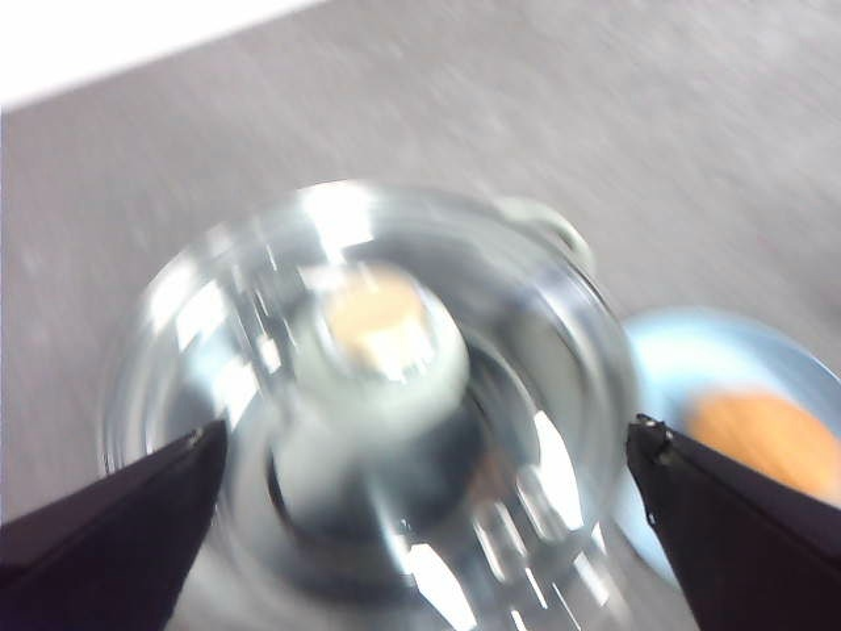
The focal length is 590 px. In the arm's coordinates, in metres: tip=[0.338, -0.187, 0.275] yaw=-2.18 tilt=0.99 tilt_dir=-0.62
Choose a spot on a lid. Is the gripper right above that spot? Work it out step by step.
Lid: at (410, 364)
Where the gripper would land: (425, 594)
Error right in the picture ~ -0.006 m
Error up in the picture ~ 0.065 m
Picture right, in the arm's axes = (cos(yaw), sin(yaw)) = (cos(-2.18), sin(-2.18)) = (-0.572, -0.820)
Picture up, in the arm's axes = (-sin(yaw), cos(yaw)) = (0.820, -0.572)
Move = error right * picture right + error up * picture up = -0.006 * (-0.572, -0.820) + 0.065 * (0.820, -0.572) = (0.057, -0.032) m
Target = tip + move = (0.338, -0.187) + (0.057, -0.032) = (0.395, -0.219) m
Length of the move = sqrt(0.057**2 + (-0.032)**2) = 0.065 m
Lined up (within 0.02 m)? 0.065 >= 0.02, so no
